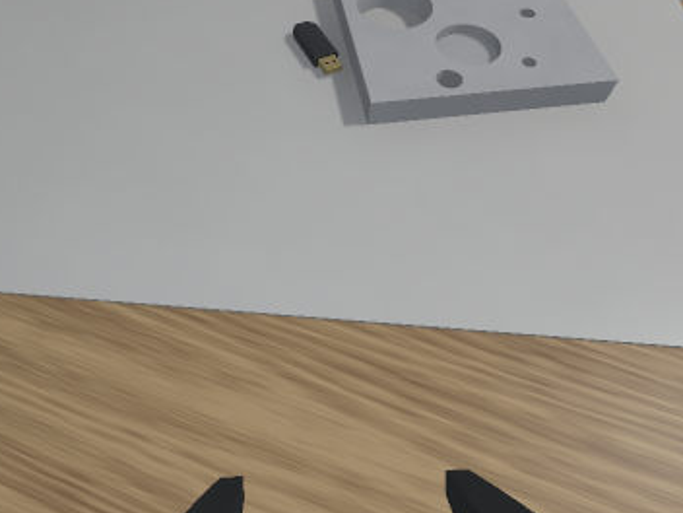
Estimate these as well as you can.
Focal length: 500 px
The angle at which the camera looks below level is 58°.
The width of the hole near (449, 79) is 1.7 centimeters.
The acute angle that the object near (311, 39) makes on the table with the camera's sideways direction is 63°.
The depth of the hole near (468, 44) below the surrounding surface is 0.7 centimeters.
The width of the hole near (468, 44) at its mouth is 4.2 centimeters.
